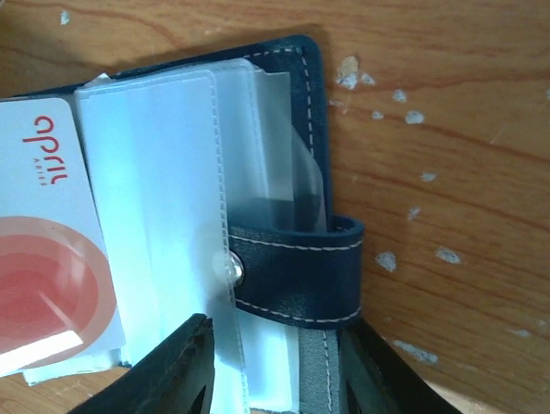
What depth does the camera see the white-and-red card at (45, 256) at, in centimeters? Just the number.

10.7

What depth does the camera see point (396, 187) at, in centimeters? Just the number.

8.2

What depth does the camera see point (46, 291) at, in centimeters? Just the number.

10.7

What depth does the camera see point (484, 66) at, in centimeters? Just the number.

6.9

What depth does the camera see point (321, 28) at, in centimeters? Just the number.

8.0

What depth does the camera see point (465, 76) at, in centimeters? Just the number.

7.1

